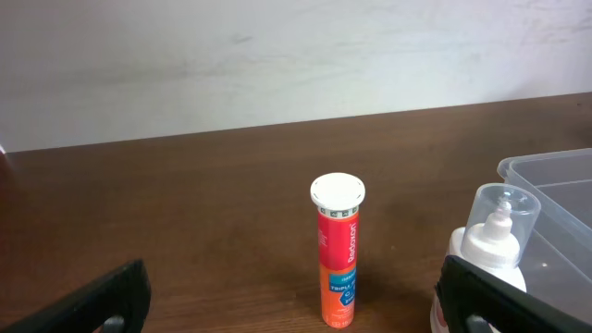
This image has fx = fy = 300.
To push the white bottle at x=487, y=243 out of the shot without it ever being centred, should the camera turn right or left?
left
If a spotlight crossed the photo starting at the right edge, would it light the white bottle at x=487, y=243 before or after lighting the centre?
before
If you covered the left half of this photo with your hand, would most of the container at x=553, y=174 still be visible?
yes
If the arm reached for the image centre instead of the container at x=553, y=174, which way would it be off from the container at x=553, y=174, left or right?
left
